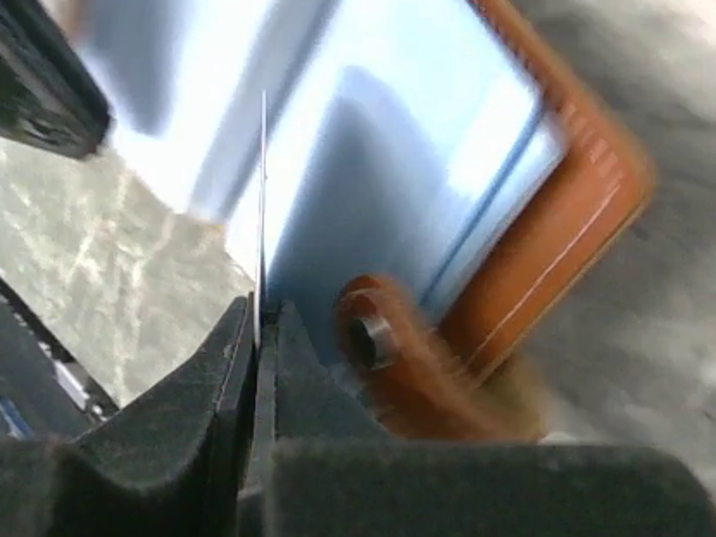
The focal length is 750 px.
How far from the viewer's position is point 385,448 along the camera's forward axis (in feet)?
0.11

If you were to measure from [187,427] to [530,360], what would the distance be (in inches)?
3.30

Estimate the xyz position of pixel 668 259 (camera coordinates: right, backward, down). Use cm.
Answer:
(5.0, -12.6, -0.2)

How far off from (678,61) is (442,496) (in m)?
0.10

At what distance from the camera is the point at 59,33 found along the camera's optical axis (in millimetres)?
166

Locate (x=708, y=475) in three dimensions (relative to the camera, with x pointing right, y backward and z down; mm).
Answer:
(57, -130, 34)

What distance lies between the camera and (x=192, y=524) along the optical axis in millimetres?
53

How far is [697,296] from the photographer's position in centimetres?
12.4

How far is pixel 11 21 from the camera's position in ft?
0.51

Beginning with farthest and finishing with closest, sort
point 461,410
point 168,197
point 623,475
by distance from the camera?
point 168,197
point 461,410
point 623,475

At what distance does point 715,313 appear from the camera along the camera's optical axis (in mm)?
122

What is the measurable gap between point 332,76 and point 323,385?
0.269ft

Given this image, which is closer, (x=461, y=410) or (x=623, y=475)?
(x=623, y=475)

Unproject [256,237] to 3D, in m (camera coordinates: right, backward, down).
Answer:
(-0.026, -0.185, -0.008)

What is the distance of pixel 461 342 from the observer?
148 millimetres

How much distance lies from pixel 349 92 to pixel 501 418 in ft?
0.23

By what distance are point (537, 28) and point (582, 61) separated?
0.41 inches

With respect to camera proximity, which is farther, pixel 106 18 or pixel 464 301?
pixel 106 18

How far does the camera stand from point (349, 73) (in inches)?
6.09

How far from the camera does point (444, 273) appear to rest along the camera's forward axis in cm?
14.6

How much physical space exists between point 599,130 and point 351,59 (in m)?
0.06

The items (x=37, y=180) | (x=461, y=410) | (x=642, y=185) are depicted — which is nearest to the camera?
(x=642, y=185)
